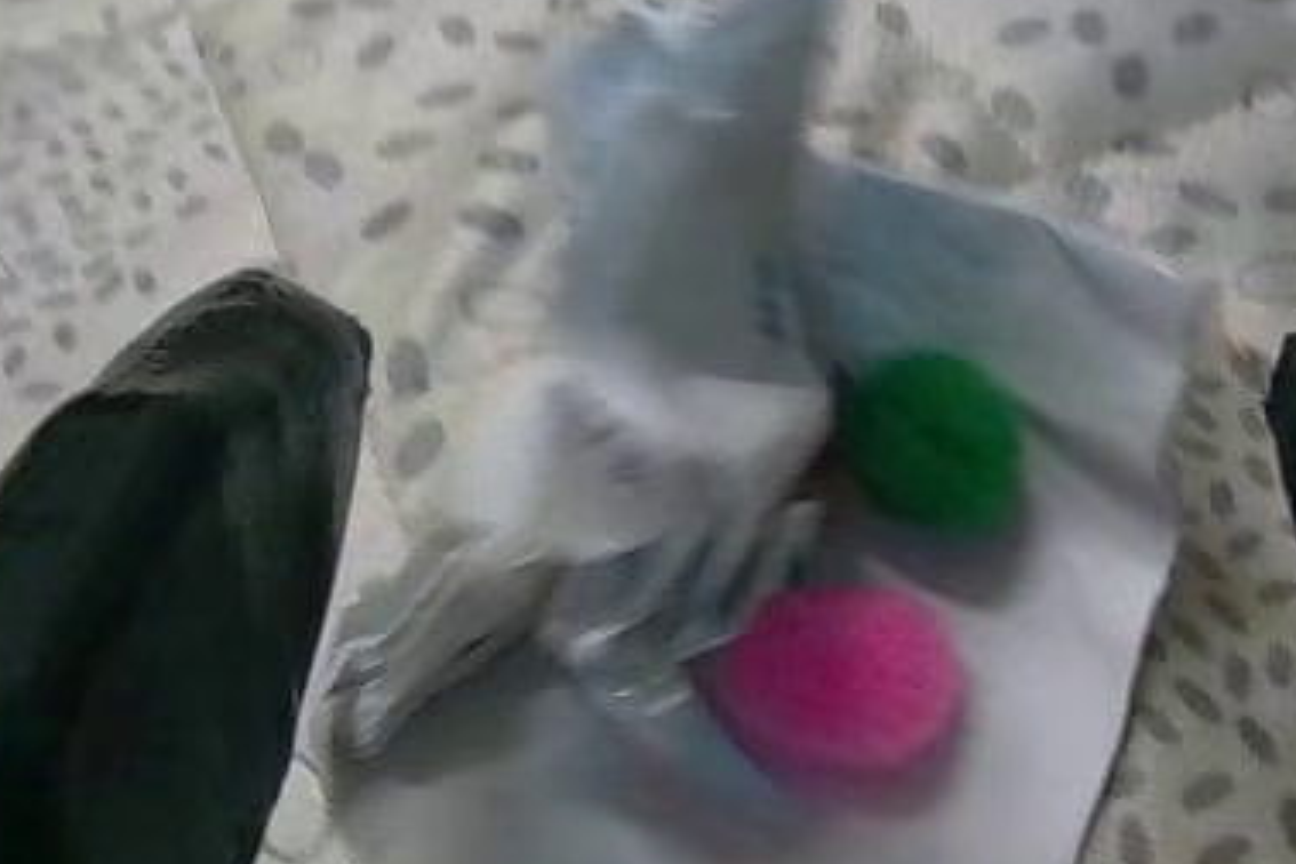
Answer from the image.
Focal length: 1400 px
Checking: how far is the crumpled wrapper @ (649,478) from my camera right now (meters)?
0.126 m

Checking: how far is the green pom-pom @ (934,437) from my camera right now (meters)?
0.136 m

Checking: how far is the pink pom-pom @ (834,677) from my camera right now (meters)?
0.123 m

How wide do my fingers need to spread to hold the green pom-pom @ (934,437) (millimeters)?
19 mm

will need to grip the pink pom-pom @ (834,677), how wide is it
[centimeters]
2.1 cm

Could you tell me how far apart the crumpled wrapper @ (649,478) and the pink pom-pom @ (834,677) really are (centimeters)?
2.4 cm

